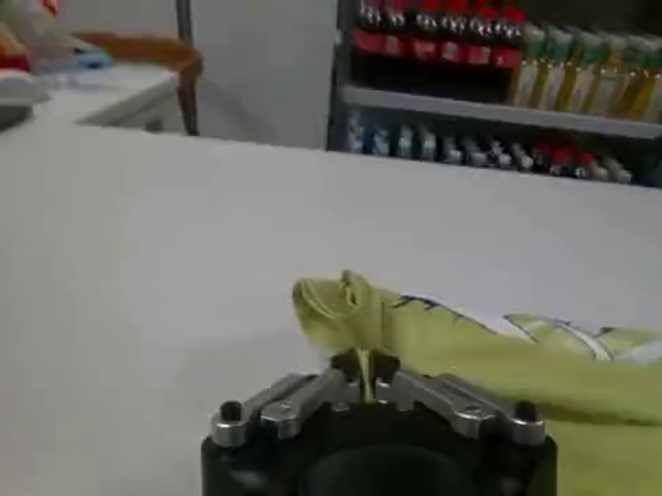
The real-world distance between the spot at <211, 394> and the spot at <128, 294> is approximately 0.108 metres.
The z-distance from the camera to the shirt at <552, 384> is 0.249 metres.
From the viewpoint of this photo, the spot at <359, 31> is 1.193 metres away.
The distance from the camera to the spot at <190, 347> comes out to 0.265 metres.
